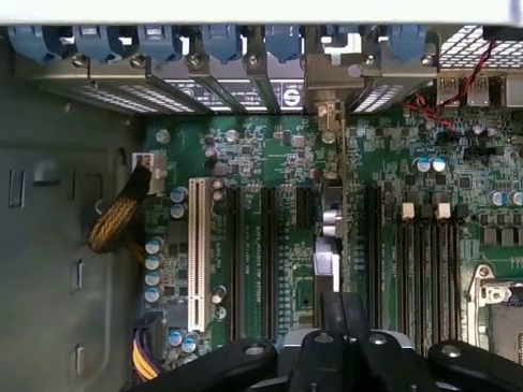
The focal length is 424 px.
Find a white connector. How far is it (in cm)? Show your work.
Location: (196, 251)
Endpoints: (199, 331), (200, 177)
Size in pixels = √((200 - 199)² + (331 - 177)²) = 154 px
Physical size ≈ 8.7 cm
Depth = focal length × physical size / size in pixels = 424 × 8.7 / 154 = 24.0 cm
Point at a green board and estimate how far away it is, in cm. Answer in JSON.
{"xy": [254, 147], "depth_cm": 25.8}
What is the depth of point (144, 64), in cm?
14.8
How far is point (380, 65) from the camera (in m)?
0.149
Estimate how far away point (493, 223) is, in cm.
25.6
